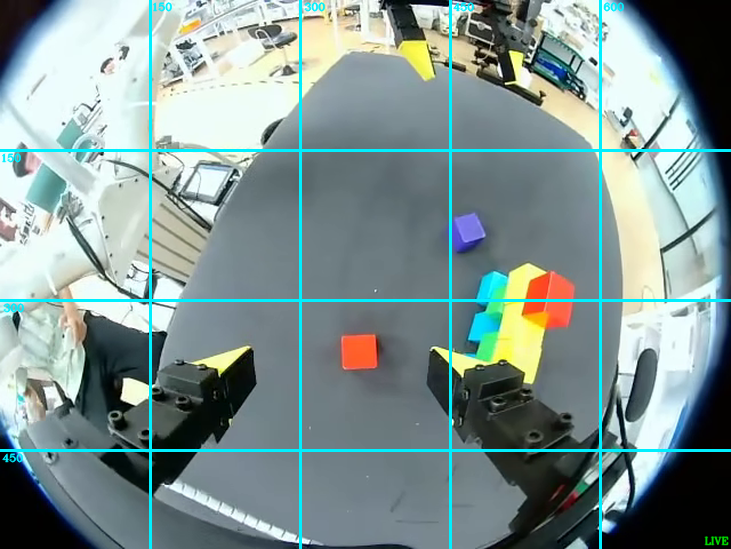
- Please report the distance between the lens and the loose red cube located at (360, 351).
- Measured from the camera, the loose red cube located at (360, 351) is 20.0 cm away.
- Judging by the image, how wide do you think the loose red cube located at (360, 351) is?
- Edge to edge, the loose red cube located at (360, 351) spans 3.2 cm.
